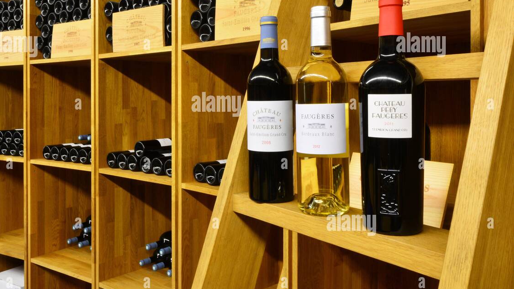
The white wine bottle near 321,126 width?
1) 0.04 metres
2) 0.07 metres
2) 0.07 metres
Determine the length of the white wine bottle near 321,126.
1) 0.30 metres
2) 0.79 metres
3) 0.49 metres
1) 0.30 metres
What is the depth value of the wine bottle with red capsule near 391,130?
1) 3.52 metres
2) 1.71 metres
3) 0.83 metres
3) 0.83 metres
